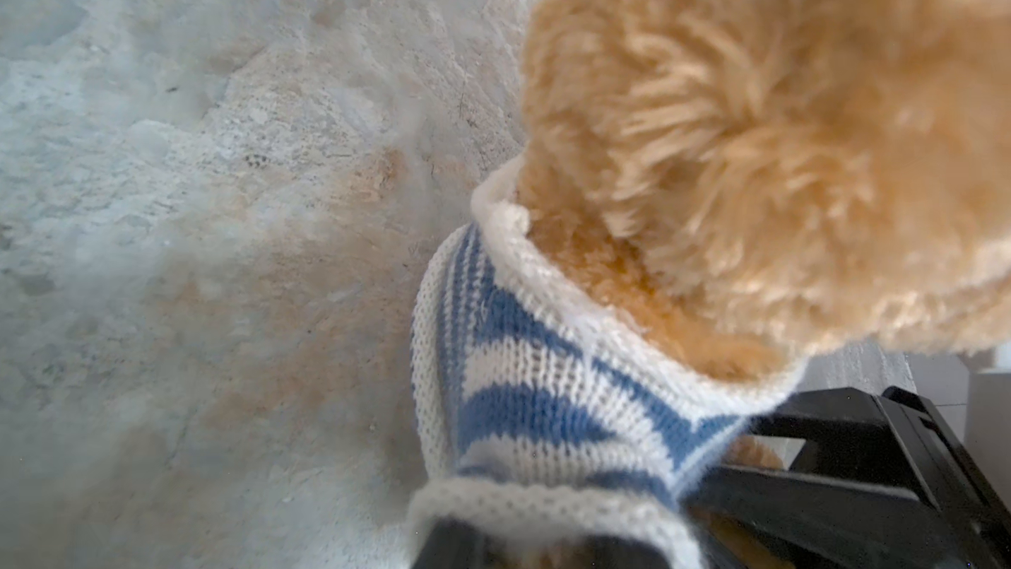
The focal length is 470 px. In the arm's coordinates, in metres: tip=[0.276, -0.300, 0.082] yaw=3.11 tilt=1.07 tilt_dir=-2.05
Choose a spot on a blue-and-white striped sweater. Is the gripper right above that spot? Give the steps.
Blue-and-white striped sweater: at (528, 386)
Where the gripper would land: (383, 494)
Gap right in the image ≈ -0.017 m, after correcting for the viewing angle (in raw pixels, the point is right of the landing spot)
Gap up in the image ≈ 0.017 m
Image right, in the arm's axes = (cos(yaw), sin(yaw)) = (cos(3.11), sin(3.11)) = (-1.000, 0.032)
Image up, in the arm's axes = (-sin(yaw), cos(yaw)) = (-0.032, -1.000)
Move = gap right × image right + gap up × image up = -0.017 × (-1.000, 0.032) + 0.017 × (-0.032, -1.000) = (0.016, -0.018) m
New position = tip + move = (0.276, -0.300) + (0.016, -0.018) = (0.292, -0.318) m
Distance to move = √(0.016² + (-0.018)²) = 0.024 m
Lined up (within 0.02 m)? 0.024 ≥ 0.02, so no
